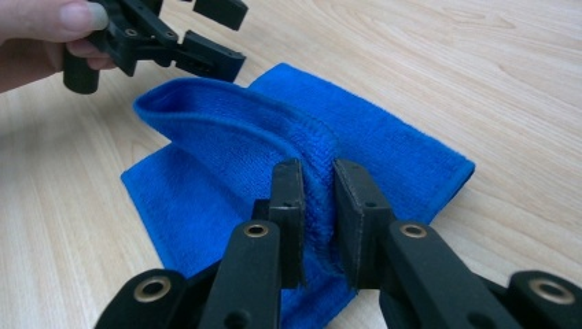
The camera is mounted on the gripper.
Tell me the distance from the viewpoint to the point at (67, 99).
about 28.7cm
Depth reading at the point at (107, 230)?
about 18.7cm
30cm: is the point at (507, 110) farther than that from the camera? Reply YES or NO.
NO
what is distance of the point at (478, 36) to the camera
about 23.6cm
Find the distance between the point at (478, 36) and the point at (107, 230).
about 30.6cm
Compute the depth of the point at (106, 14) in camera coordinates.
about 15.8cm
